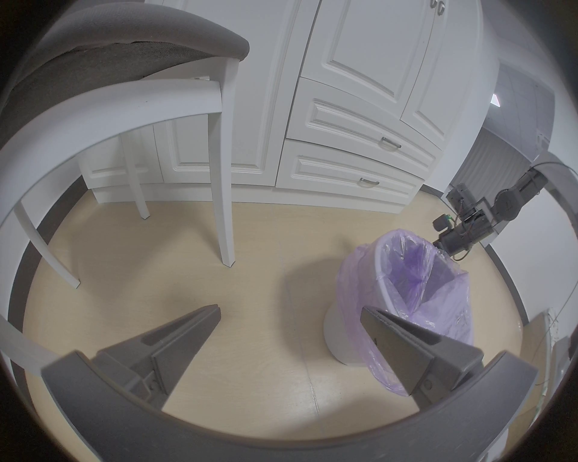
**Question:** Along the viewing direction, how far away is point 417,287?
**Answer:** Point 417,287 appears at a camera distance of 9.2 in.

**Question:** Point 174,269 vs point 337,361, which is nearer the lens?
**Answer:** For point 174,269 versus point 337,361, closer to the camera is point 337,361.

**Question:** How far is point 417,287 to point 389,192?
**Answer:** The vector from point 417,287 to point 389,192 has a length of 23.8 in.

**Question:** What's the camera depth reading for point 232,362?
**Answer:** By my estimate, point 232,362 is 9.5 in from the camera.

**Question:** In this picture, how far from the camera is point 389,192?
**Answer:** From the lens, point 389,192 is about 27.1 in away.

**Question:** Camera-to-point 301,207 range?
**Answer:** From the lens, point 301,207 is about 25.7 in away.

